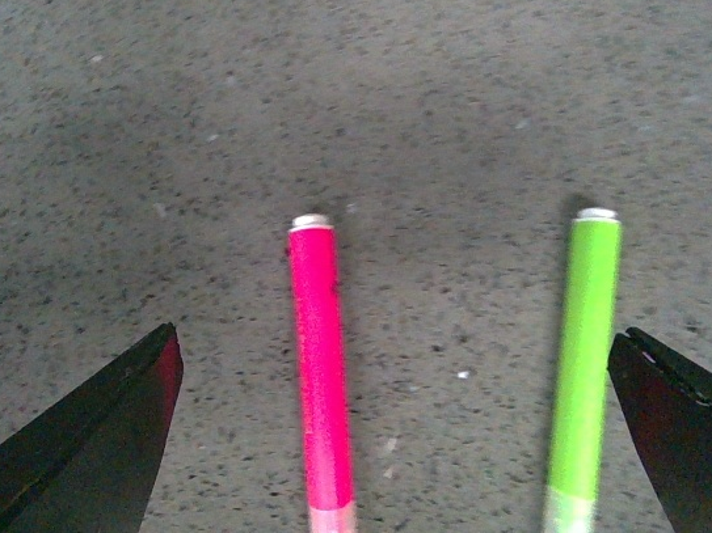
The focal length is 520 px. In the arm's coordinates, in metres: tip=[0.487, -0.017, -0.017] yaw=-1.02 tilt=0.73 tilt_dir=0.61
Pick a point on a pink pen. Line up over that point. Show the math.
Pink pen: pixel (329, 473)
Where the gripper would land: (375, 339)
Offset right in the picture: about -0.015 m
Offset up in the picture: about -0.043 m
Picture right, in the arm's axes = (cos(yaw), sin(yaw)) = (cos(-1.02), sin(-1.02)) = (0.523, -0.852)
Picture up, in the arm's axes = (-sin(yaw), cos(yaw)) = (0.852, 0.523)
Move = offset right * picture right + offset up * picture up = -0.015 * (0.523, -0.852) + (-0.043) * (0.852, 0.523) = (-0.044, -0.010) m
Target = tip + move = (0.487, -0.017) + (-0.044, -0.010) = (0.443, -0.027) m
Distance to move = sqrt((-0.044)^2 + (-0.010)^2) = 0.045 m
Lined up already (within 0.02 m)? 0.045 >= 0.02, so no
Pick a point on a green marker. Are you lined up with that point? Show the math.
Green marker: pixel (597, 228)
Where the gripper would land: (375, 339)
Offset right in the picture: about 0.075 m
Offset up in the picture: about 0.037 m
Picture right, in the arm's axes = (cos(yaw), sin(yaw)) = (cos(-1.02), sin(-1.02)) = (0.523, -0.852)
Picture up, in the arm's axes = (-sin(yaw), cos(yaw)) = (0.852, 0.523)
Move = offset right * picture right + offset up * picture up = 0.075 * (0.523, -0.852) + 0.037 * (0.852, 0.523) = (0.071, -0.045) m
Target = tip + move = (0.487, -0.017) + (0.071, -0.045) = (0.558, -0.062) m
Distance to move = sqrt(0.071^2 + (-0.045)^2) = 0.084 m
Lined up (within 0.02 m)? 0.084 >= 0.02, so no
